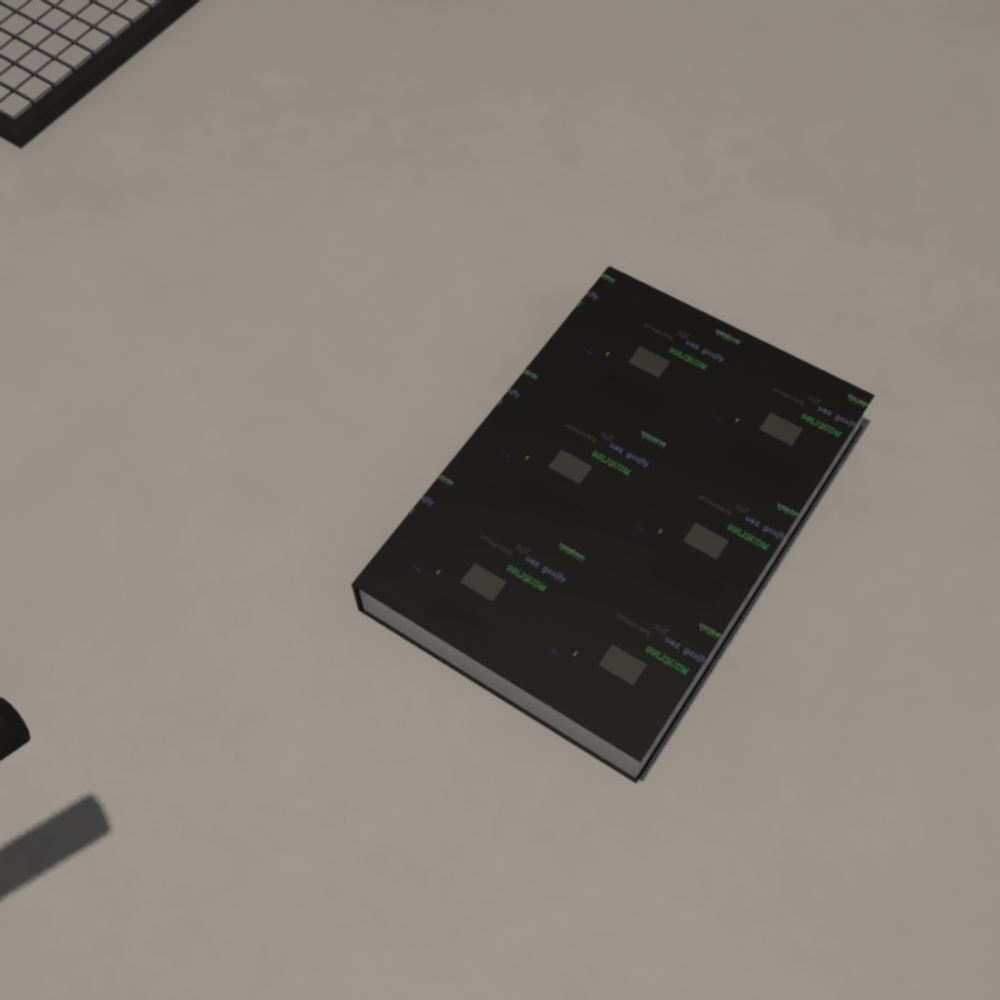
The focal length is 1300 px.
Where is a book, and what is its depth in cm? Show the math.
Position in the image: (614, 517)
Edges: (484, 419), (757, 592)
Apparent size = sqrt((757 - 484)^2 + (592 - 419)^2) = 323 px
Real size ≈ 17.2 cm
Distance from the camera = focal length * real size / apparent size = 1300 * 17.2 / 323 = 69.2 cm
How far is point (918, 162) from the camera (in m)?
0.84
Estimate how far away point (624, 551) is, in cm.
66.4
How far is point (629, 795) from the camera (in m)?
0.63
